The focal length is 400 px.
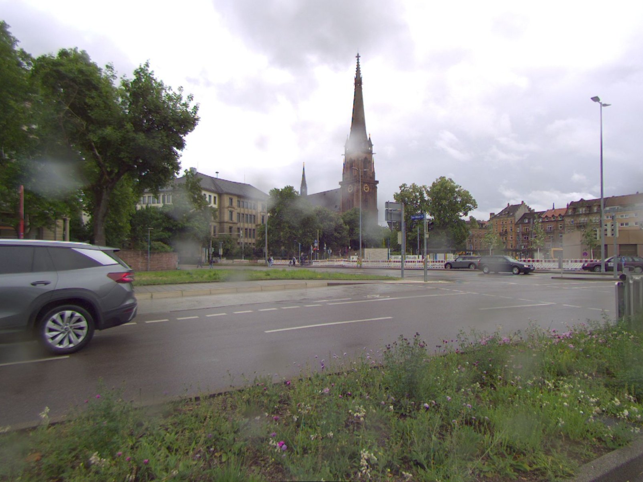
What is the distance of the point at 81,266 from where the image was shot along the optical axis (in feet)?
19.4

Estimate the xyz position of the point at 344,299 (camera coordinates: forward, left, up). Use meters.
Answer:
(11.59, -0.67, -1.64)

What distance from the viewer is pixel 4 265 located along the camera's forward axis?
560 cm

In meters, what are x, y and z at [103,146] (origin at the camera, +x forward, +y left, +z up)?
(19.68, 10.90, 4.54)

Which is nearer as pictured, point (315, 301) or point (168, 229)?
point (315, 301)

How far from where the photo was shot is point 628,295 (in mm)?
6355

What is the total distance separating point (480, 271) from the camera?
31438mm

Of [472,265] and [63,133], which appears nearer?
[63,133]

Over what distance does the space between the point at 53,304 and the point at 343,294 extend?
28.0ft

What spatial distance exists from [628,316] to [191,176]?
65572 mm

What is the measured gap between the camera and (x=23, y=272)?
5.56m

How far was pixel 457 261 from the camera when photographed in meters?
41.0

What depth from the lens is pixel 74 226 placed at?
223 feet

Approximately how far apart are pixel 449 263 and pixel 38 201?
3673cm

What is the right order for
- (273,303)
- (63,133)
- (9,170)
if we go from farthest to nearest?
1. (9,170)
2. (63,133)
3. (273,303)

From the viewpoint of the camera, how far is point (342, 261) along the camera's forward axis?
62.5m

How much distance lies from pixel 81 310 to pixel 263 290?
9866 mm

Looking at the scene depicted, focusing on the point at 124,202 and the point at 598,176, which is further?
the point at 124,202

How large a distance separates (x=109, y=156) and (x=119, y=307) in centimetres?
1559

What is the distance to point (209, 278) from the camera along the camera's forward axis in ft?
56.3

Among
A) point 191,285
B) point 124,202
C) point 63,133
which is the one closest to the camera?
point 191,285

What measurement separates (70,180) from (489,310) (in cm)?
3149

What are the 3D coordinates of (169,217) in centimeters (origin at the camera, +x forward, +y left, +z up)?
(5680, 2196, 330)
